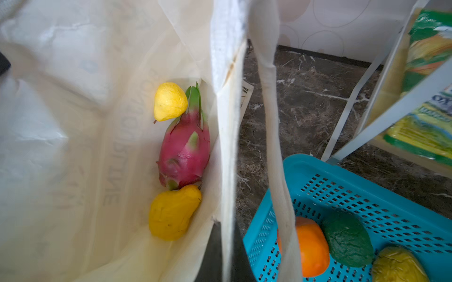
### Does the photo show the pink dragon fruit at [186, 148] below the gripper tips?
No

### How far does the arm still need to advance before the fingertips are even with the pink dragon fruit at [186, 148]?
12 centimetres

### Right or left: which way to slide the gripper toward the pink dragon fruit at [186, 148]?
Left

